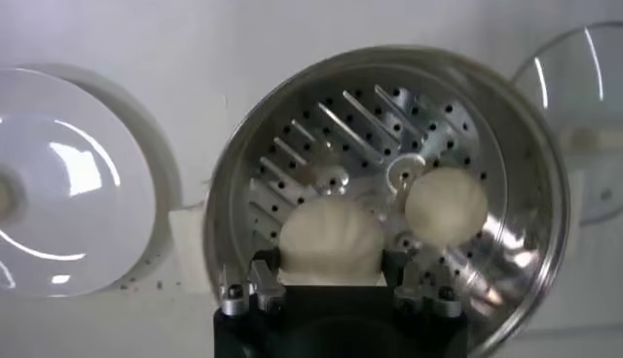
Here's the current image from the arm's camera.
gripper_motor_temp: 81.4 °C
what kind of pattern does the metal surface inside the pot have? It has small round holes along with raised, elongated ridges.
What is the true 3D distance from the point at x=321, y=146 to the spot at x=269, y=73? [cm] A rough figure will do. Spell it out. seventeen centimetres
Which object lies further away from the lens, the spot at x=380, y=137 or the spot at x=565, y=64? the spot at x=565, y=64
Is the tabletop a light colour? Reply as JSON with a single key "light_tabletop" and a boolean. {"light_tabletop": true}
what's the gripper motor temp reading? 81.4 °C
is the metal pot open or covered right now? Open, no lid on it
